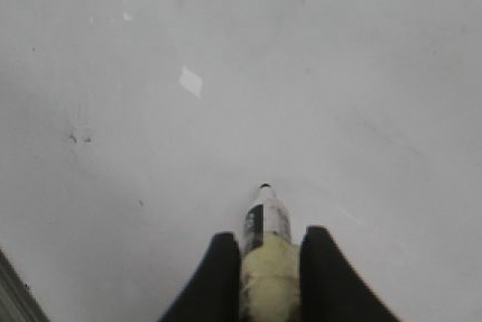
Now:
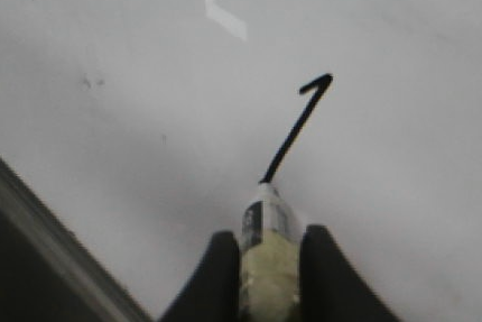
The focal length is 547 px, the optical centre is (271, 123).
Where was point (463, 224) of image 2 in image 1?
out of view
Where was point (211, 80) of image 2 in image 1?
[197, 155]
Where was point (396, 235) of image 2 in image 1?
out of view
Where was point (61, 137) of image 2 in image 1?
[34, 187]
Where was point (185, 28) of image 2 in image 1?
[180, 103]
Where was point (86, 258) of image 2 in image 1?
[37, 314]
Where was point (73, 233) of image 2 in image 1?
[27, 287]
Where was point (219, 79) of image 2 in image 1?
[205, 155]
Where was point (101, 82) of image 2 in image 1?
[87, 140]
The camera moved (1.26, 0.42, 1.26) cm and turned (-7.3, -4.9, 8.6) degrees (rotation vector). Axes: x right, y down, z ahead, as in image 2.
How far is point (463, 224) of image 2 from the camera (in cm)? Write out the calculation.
Match in image 1: out of view, so can't triangulate
Depth by eye ≈ 17.4 cm
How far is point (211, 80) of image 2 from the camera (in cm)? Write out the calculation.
Match in image 1: (197, 155)
Lens distortion: small
Corrected for the turn = (197, 155) rotated by (7.3, 4.9, -8.6) degrees = (244, 93)
Shift in x = 244 - 211 = 33 px
Pixels from centre = 244 - 271 = -27 px
Depth = (focal length × move right - pixels from centre × move ahead) / shift = (547 × 1.26 - (-27) × 1.26) / 33 = (689.22 - (-34.02)) / 33 = 723.24 / 33 = 21.9 cm
